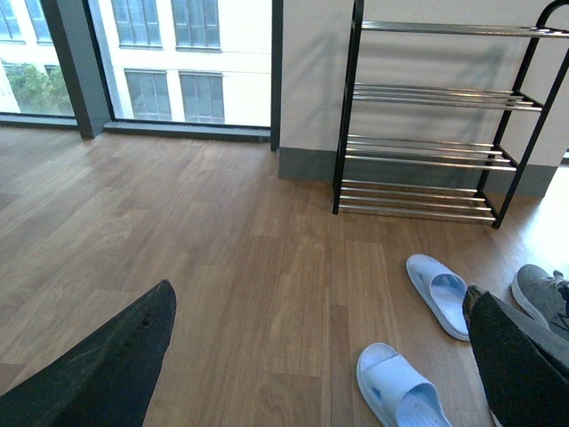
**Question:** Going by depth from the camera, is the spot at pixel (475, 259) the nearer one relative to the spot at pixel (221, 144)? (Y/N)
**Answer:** Y.

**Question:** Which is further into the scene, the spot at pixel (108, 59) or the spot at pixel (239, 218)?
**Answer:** The spot at pixel (108, 59).

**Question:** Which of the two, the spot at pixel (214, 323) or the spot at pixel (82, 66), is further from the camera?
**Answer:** The spot at pixel (82, 66).

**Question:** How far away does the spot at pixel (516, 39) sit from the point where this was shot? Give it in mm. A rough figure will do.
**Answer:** 951 mm.

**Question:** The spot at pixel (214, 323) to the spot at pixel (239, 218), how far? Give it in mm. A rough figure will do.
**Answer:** 399 mm.

